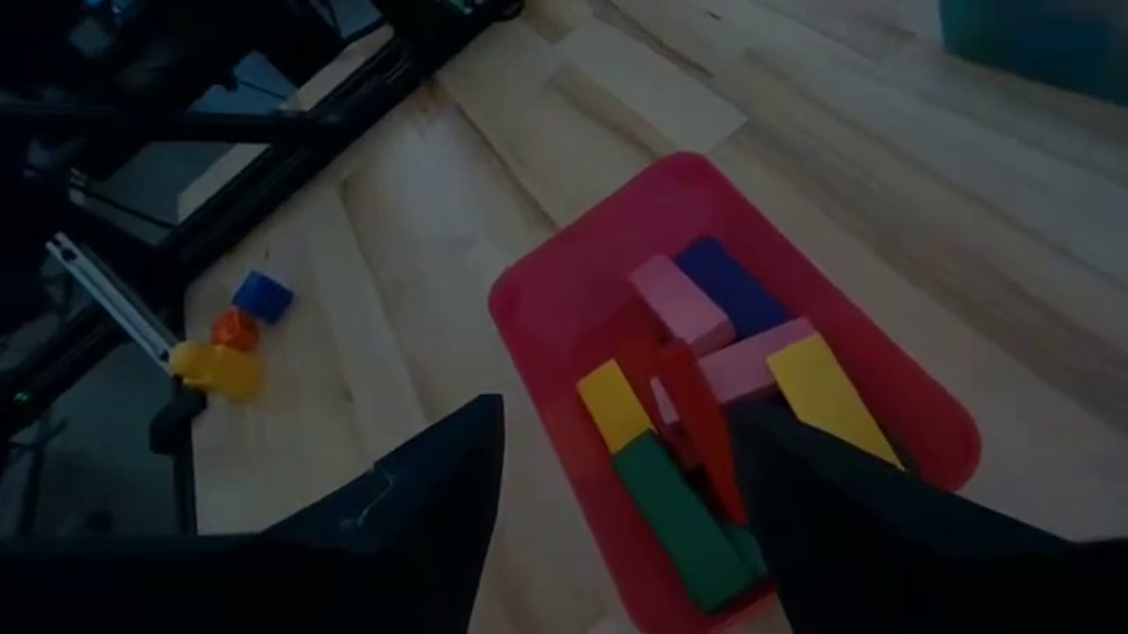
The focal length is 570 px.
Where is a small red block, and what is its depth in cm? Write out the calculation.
Location: (233, 326)
Edge pixels: (214, 322), (258, 335)
Size in the image = √((258 - 214)² + (335 - 322)²) = 46 px
True size ≈ 3.7 cm
Distance from the camera = focal length · true size / size in the image = 570 · 3.7 / 46 = 45.8 cm
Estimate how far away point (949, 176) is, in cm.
28.2
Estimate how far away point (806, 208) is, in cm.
30.9
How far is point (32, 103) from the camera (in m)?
0.444
